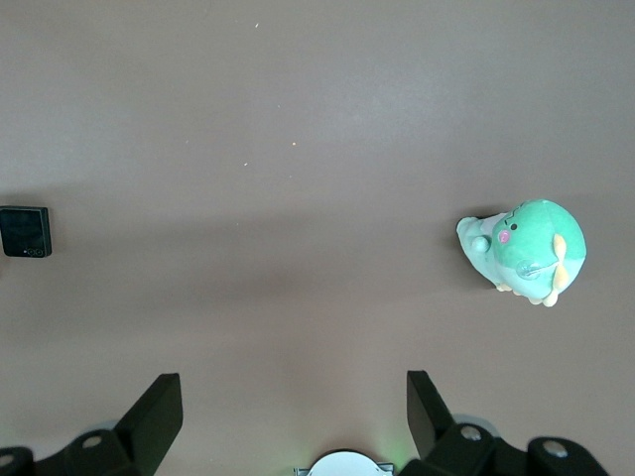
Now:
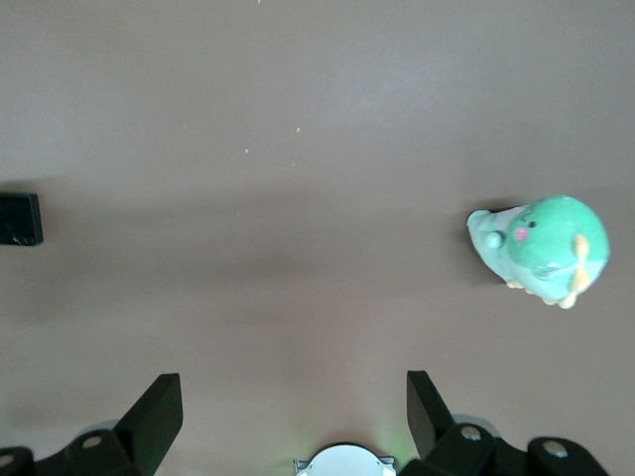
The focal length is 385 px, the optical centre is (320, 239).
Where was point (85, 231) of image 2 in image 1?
[92, 243]
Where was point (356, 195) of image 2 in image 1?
[350, 205]
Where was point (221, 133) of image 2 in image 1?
[222, 148]
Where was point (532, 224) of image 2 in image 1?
[514, 226]
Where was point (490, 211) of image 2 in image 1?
[477, 218]
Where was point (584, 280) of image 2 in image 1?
[564, 277]
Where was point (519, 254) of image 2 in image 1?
[503, 255]
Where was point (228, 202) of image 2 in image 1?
[228, 213]
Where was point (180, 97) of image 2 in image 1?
[183, 115]
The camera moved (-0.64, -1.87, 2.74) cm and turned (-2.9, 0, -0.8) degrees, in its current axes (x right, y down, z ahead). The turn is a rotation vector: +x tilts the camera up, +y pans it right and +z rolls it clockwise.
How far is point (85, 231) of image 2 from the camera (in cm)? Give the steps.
In image 1: (92, 243)
Lens distortion: small
Without the rotation = (92, 243) rotated by (2.9, 0, 0.8) degrees = (92, 220)
Shift in y = 220 - 231 = -11 px
Pixels from centre = 220 - 239 = -19 px
Depth = (focal length * move down - pixels from centre * move ahead) / shift = (385 * (-1.87) - (-19) * 2.74) / (-11) = (-719.95 - (-52.06)) / (-11) = -667.89 / (-11) = 60.7 cm
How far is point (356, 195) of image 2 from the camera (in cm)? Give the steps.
In image 1: (350, 205)
Lens distortion: small
Without the rotation = (350, 205) rotated by (2.9, 0, 0.8) degrees = (351, 186)
Shift in y = 186 - 195 = -9 px, too small to triangulate
Estimated depth: about 58.8 cm
